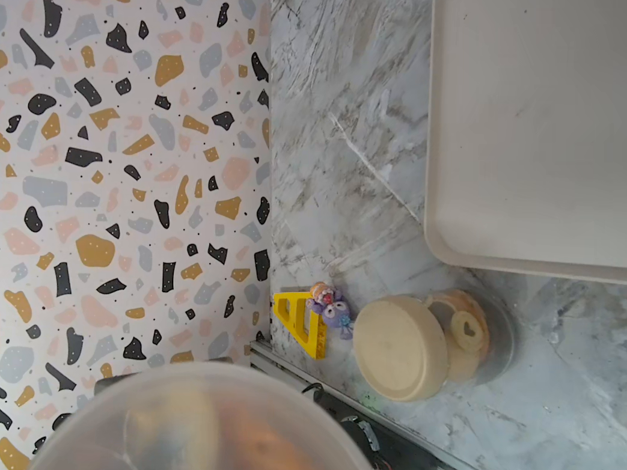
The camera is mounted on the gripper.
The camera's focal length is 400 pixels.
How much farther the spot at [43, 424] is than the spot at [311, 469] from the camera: 47.9 cm.
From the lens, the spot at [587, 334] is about 36.7 cm away.
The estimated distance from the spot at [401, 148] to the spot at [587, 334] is 23.3 cm.
